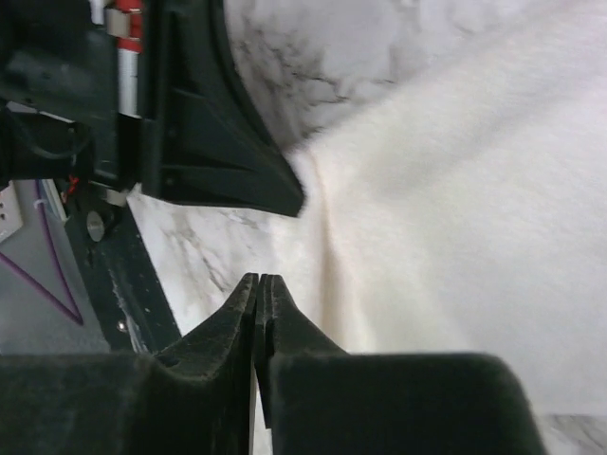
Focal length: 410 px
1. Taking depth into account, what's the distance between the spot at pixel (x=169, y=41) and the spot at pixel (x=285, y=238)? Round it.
My estimate is 13 centimetres.
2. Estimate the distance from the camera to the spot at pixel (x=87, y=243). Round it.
Its depth is about 41 centimetres.
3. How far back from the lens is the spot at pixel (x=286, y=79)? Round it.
It's about 24 centimetres away.
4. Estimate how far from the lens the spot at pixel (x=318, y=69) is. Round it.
Around 23 centimetres.
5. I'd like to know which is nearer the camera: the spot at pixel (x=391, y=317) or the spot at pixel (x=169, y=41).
The spot at pixel (x=169, y=41) is in front.
